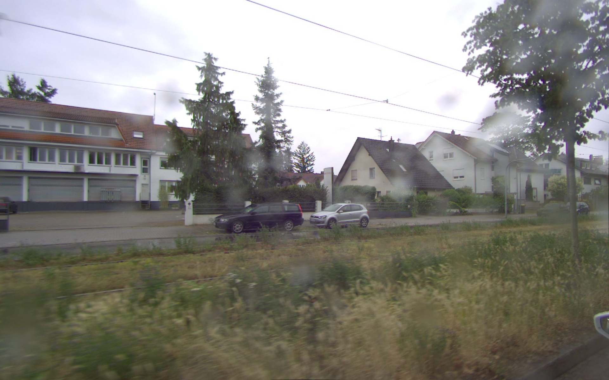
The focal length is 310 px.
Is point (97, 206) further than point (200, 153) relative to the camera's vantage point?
Yes

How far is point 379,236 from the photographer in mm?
12100

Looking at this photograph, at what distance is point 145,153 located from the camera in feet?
132

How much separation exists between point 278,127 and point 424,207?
17.5 meters

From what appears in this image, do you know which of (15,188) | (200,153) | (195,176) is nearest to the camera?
(195,176)

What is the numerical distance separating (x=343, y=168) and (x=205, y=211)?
84.2 feet

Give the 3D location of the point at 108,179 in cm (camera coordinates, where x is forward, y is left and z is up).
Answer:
(3817, 2426, 151)

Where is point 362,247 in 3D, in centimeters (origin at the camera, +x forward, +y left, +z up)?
(913, -161, -156)

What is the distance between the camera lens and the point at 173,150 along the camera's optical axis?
1998 centimetres

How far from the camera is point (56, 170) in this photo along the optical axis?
3532 cm

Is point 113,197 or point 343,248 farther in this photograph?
point 113,197

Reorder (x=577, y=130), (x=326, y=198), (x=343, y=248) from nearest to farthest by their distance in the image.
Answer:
(x=577, y=130) < (x=343, y=248) < (x=326, y=198)

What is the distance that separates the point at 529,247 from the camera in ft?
18.1

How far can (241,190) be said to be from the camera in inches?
821

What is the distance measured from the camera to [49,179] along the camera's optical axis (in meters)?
35.3

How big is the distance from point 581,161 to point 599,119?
71.7 meters

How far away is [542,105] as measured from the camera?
17.5 ft

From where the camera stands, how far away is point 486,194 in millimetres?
35816

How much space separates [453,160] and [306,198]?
2927 cm

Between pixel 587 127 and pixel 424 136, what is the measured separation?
4445 cm

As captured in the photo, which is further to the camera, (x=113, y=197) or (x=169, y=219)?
(x=113, y=197)

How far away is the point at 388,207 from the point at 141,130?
1289 inches

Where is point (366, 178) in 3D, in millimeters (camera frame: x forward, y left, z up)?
(38531, -7413, 1622)
